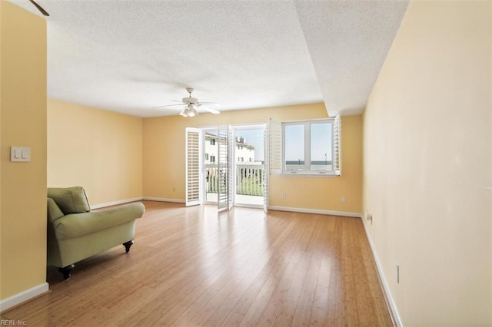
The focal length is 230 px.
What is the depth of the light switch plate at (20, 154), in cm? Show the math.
Opposite edges: (10, 154), (30, 154)
Actual size ≈ 16.5 cm
Size in the image = 30 − 10 = 20 px
Depth = focal length × actual size / size in the image = 230 × 16.5 / 20 = 189.8 cm
